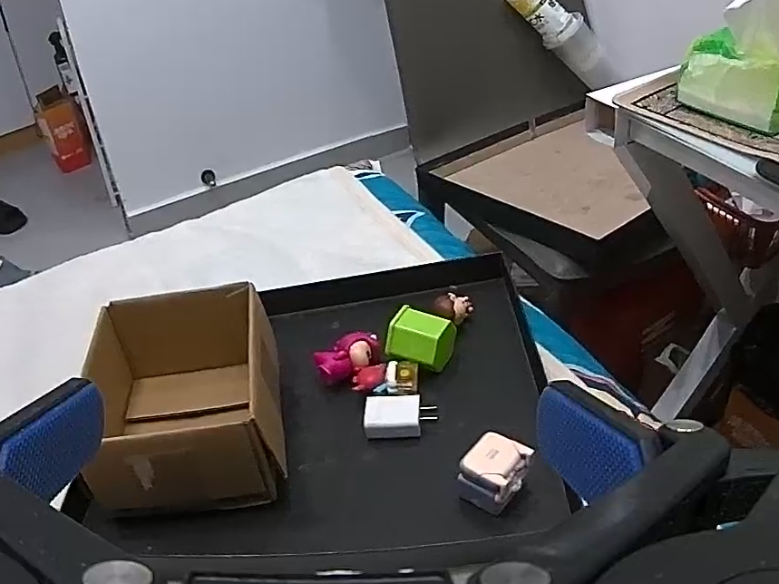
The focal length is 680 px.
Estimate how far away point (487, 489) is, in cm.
45.8
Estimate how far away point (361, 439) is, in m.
0.569
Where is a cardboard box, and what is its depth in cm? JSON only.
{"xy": [186, 369], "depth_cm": 66.5}
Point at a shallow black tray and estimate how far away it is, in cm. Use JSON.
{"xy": [362, 504], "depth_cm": 50.7}
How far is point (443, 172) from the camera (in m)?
1.001
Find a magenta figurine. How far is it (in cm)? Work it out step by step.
Position in the image: (352, 353)
Opposite edges: (319, 372), (378, 340)
Apparent span = √((378 - 319)² + (372 - 340)²) = 67 px
Physical span ≈ 6.4 cm
Distance = focal length · physical span / apparent span = 680 · 6.4 / 67 = 65.0 cm
